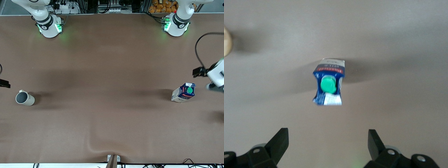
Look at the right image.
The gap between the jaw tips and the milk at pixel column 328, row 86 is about 12.8 cm.
